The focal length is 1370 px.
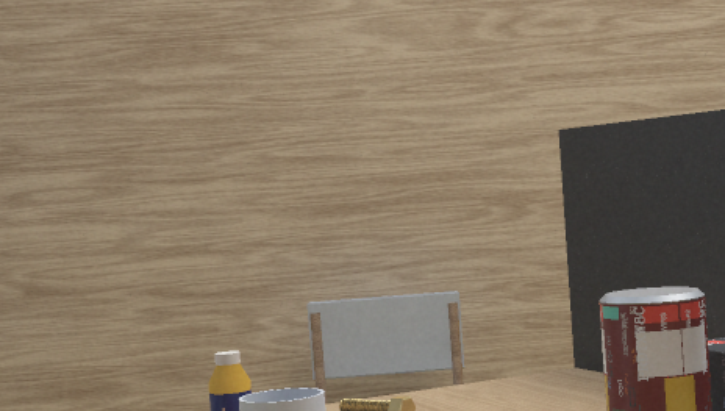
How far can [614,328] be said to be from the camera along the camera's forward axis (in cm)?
93.4

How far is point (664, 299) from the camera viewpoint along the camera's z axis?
918mm

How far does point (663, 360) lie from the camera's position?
917 millimetres

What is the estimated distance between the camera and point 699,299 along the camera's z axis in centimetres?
92.9

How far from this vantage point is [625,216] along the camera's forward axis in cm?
194.1

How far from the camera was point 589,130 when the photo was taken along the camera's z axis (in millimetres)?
2016
